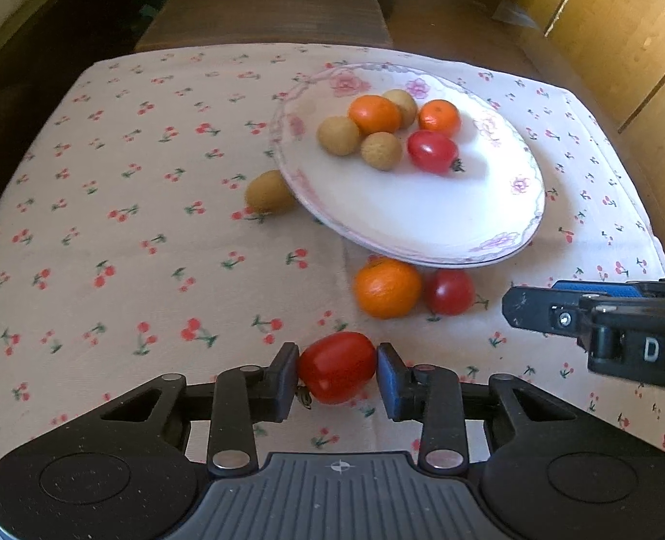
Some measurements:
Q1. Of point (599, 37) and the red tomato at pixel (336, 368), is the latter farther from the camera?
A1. No.

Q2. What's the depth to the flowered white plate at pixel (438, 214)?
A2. Close to 0.22 m.

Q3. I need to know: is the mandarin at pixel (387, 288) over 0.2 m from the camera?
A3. No.

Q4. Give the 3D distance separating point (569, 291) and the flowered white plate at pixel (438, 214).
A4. I get 0.11 m.

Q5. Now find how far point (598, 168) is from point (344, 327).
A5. About 0.31 m, straight-line.

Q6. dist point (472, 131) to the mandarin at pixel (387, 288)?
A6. About 0.17 m.

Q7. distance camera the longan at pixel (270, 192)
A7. Close to 0.20 m.

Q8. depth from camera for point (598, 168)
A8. 0.29 m from the camera.

